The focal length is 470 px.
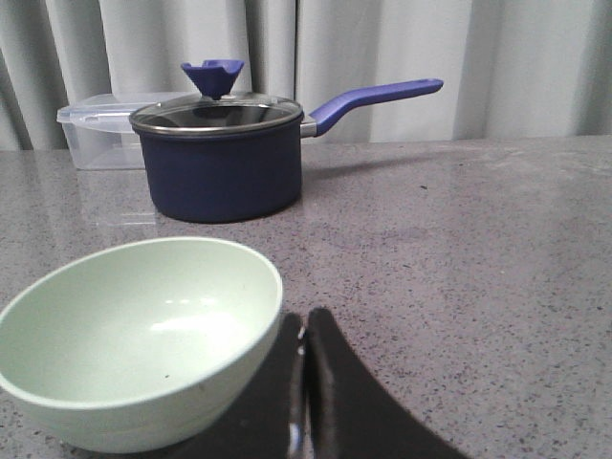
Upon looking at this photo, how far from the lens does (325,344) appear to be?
94mm

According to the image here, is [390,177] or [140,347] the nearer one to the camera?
[140,347]

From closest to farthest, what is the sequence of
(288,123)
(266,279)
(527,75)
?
(266,279), (288,123), (527,75)

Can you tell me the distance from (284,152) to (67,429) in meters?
0.31

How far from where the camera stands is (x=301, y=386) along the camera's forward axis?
8.1cm

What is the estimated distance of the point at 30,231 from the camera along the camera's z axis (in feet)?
1.46

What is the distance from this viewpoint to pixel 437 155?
626 mm

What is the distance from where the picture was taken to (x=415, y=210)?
0.46m

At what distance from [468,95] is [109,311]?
57.0 cm

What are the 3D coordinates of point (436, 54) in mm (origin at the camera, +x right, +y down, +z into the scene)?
(180, -222, 638)

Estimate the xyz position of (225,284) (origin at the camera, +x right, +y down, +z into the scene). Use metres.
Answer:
(-0.048, 0.041, 0.289)

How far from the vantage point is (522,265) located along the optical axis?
358 millimetres

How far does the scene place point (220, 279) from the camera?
0.951 feet

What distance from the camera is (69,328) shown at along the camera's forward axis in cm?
26.2

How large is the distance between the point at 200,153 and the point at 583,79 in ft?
1.80

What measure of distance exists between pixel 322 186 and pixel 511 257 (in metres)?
0.22

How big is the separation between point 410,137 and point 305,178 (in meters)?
0.22

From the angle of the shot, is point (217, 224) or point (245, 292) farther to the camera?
point (217, 224)

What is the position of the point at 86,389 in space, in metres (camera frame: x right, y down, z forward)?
(-0.116, 0.091, 0.254)

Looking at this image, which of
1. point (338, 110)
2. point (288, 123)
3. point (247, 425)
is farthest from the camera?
point (338, 110)

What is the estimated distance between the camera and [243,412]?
0.07m

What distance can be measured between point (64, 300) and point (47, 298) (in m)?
0.01

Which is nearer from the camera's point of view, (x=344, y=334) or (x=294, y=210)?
(x=344, y=334)
